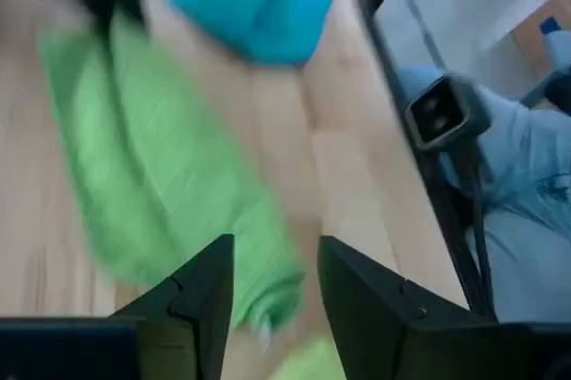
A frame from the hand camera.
1. How much approach distance remains between the fingertips and the lime green towel @ (x=169, y=190)? No need to be exact.
7 centimetres.
2. need to line the fingers up with the lime green towel @ (x=169, y=190), which way, left or right?
Left.
